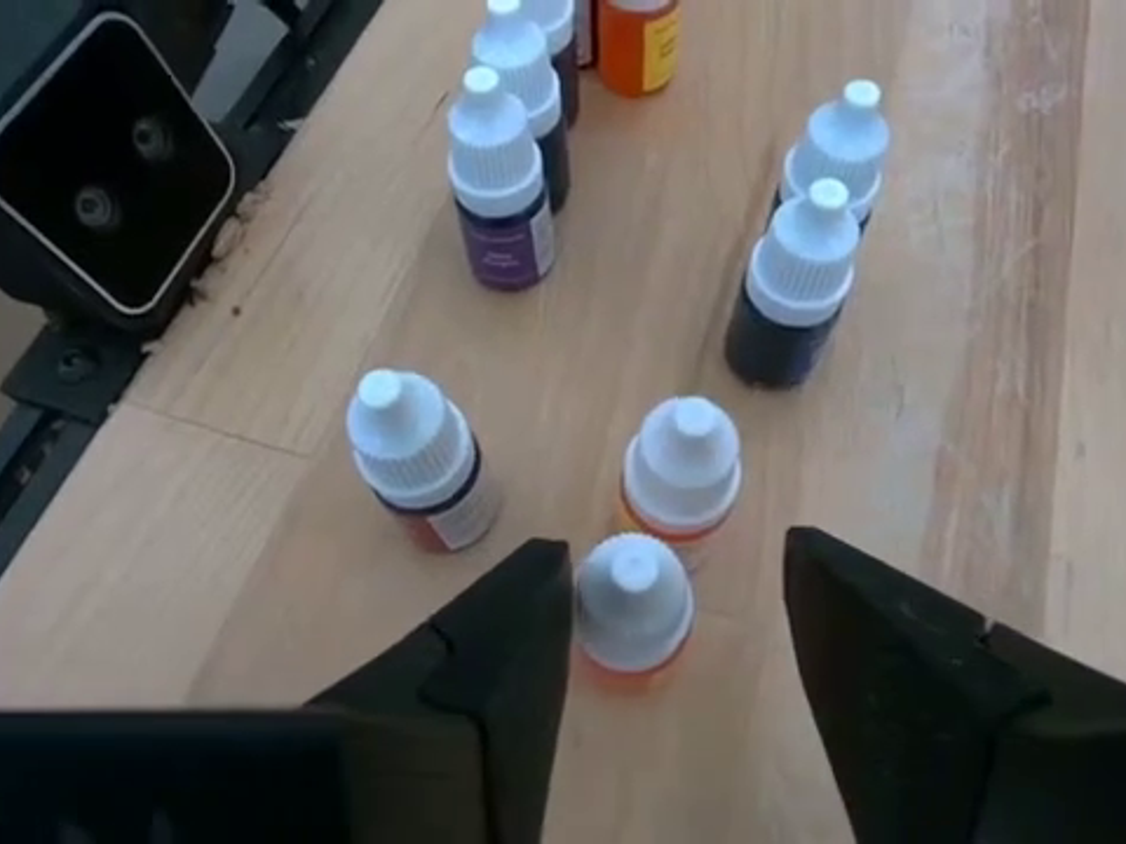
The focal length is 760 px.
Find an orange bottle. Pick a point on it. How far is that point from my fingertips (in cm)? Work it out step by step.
Where the fingertips would meet: at (680, 554), depth ≈ 10.9 cm
Orange bottle: at (627, 50), depth ≈ 17.8 cm
Ahead = object depth − fingertip depth = 17.8 − 10.9 = 6.9 cm
Right of the fingertips ≈ -0.6 cm
Down from the fingertips ≈ -10.7 cm
Total distance = √(ahead² + right² + down²) = √(6.9² + (-0.6)² + (-10.7)²) = 12.7 cm
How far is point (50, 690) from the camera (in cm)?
13.0
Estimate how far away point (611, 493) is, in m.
0.145
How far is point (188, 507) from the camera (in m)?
0.144
